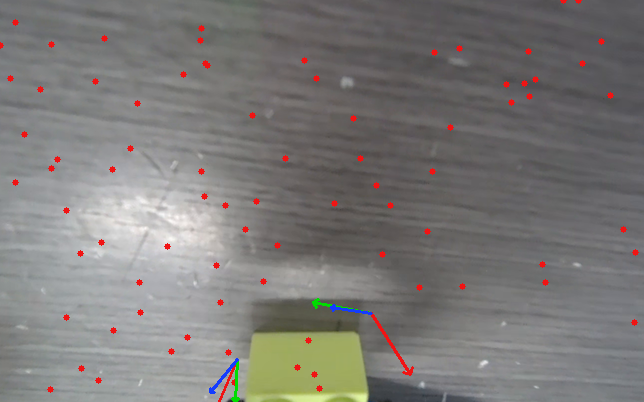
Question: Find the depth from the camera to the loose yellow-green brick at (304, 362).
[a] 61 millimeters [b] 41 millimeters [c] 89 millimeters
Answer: [c] 89 millimeters

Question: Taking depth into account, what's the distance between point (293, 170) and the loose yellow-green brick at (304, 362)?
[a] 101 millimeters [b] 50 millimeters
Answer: [b] 50 millimeters

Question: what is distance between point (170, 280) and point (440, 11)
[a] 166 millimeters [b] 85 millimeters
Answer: [b] 85 millimeters

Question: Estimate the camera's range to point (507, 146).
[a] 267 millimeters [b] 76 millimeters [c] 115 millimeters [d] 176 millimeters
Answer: [b] 76 millimeters

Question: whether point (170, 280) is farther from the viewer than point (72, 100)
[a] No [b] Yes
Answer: [b] Yes

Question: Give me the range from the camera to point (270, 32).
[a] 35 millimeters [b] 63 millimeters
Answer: [b] 63 millimeters

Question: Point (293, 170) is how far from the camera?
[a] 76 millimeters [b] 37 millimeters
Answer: [a] 76 millimeters

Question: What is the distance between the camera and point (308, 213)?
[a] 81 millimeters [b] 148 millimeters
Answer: [a] 81 millimeters

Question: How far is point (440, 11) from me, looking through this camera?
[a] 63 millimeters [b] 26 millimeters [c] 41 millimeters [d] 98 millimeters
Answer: [a] 63 millimeters

